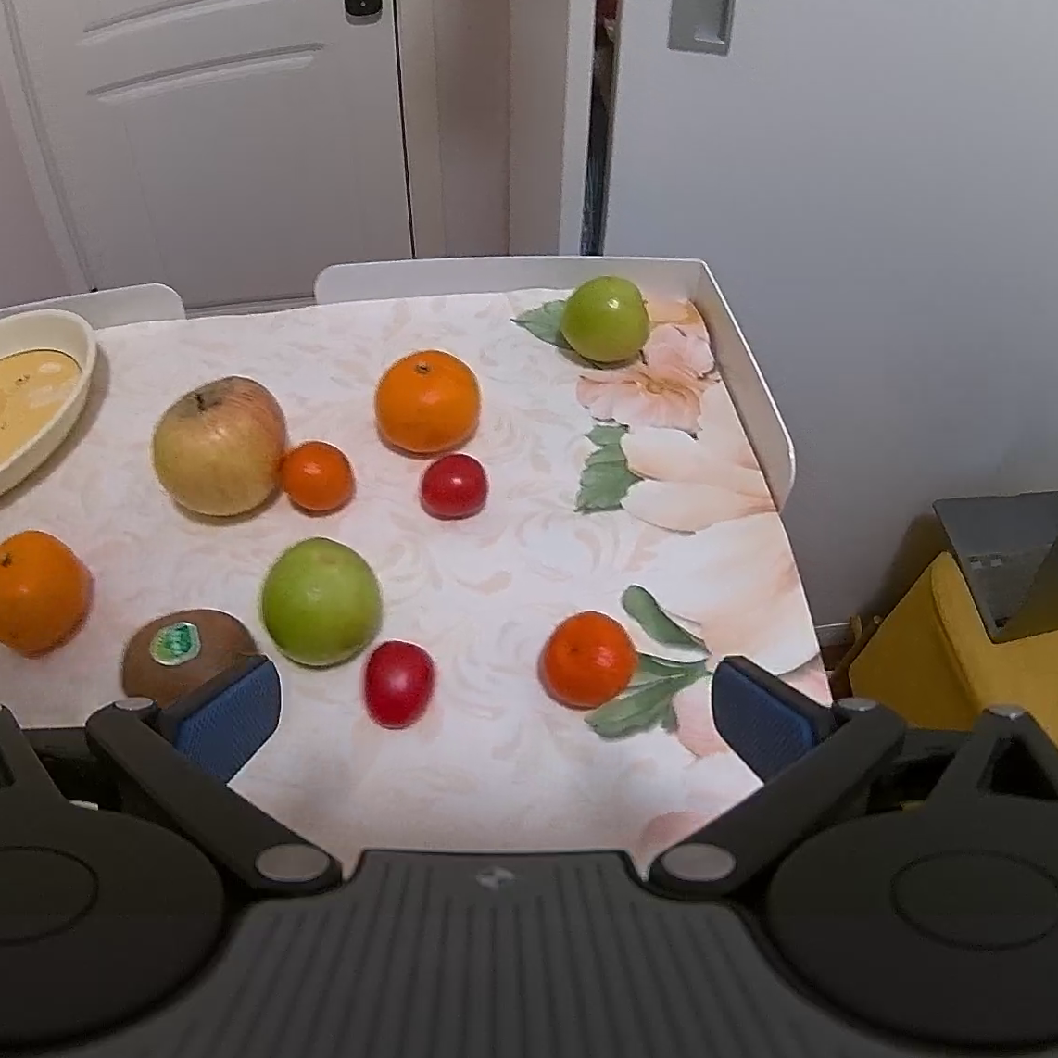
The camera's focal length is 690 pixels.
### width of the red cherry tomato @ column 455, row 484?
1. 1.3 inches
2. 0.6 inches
1

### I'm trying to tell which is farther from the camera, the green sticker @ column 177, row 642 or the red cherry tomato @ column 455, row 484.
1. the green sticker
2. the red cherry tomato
2

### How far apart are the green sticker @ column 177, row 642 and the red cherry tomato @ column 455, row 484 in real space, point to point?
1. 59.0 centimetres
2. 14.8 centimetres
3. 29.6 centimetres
2

